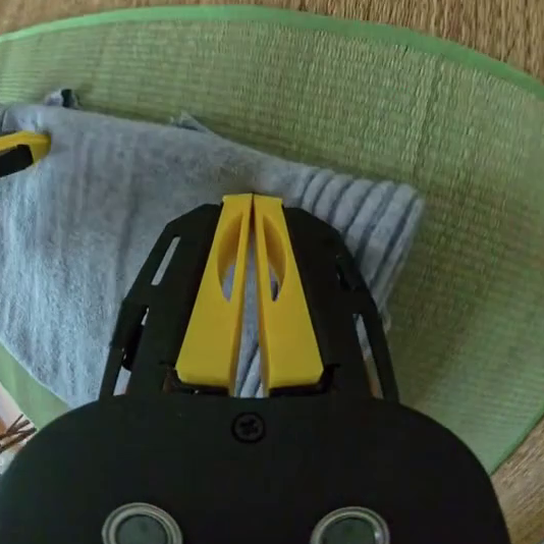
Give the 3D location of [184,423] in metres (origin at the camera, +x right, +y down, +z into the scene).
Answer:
(-0.016, 0.030, 0.052)

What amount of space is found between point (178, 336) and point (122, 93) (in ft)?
0.686

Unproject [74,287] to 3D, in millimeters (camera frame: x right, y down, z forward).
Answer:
(-169, 21, 213)

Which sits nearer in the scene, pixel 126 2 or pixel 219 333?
pixel 219 333

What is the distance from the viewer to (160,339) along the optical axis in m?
0.069

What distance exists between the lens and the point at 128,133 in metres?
0.159

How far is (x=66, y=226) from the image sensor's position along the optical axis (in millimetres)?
199

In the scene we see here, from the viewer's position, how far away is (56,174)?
0.187 metres

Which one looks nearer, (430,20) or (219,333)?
(219,333)

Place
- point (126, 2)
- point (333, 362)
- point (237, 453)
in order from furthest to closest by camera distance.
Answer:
point (126, 2)
point (333, 362)
point (237, 453)

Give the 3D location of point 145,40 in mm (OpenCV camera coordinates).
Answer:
(-98, -175, 157)

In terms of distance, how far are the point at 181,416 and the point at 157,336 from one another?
0.079 ft

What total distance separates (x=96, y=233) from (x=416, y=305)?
0.746 ft

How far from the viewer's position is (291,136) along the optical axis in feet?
0.509

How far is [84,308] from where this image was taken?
0.707 feet

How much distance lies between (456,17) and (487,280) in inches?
6.35

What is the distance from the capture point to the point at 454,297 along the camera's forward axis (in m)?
0.157

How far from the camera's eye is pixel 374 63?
0.130m

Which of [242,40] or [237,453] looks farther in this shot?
[242,40]

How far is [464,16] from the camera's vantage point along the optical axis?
104 millimetres

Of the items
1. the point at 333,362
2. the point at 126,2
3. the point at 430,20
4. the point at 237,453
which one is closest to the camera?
the point at 237,453

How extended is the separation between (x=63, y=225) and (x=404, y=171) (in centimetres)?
25.8

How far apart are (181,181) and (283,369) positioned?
0.135 m
